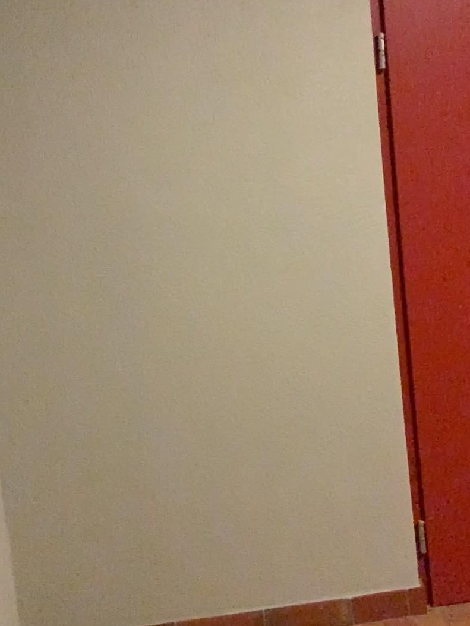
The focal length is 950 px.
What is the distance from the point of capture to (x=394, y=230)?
3160 mm

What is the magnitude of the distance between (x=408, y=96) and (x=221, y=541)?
161 centimetres

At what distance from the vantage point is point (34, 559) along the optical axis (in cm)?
313

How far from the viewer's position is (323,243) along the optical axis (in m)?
3.10

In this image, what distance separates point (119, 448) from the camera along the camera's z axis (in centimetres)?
312

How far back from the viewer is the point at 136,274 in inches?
121

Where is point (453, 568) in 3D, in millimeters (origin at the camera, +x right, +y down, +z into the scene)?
(762, 893, 3303)

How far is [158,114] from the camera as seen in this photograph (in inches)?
119

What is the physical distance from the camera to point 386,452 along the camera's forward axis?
126 inches

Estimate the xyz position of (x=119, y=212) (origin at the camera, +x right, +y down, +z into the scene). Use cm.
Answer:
(-37, -32, 304)

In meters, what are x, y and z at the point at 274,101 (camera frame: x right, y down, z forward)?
(0.13, -0.68, 3.05)

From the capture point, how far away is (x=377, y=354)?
316cm

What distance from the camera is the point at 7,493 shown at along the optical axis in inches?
121
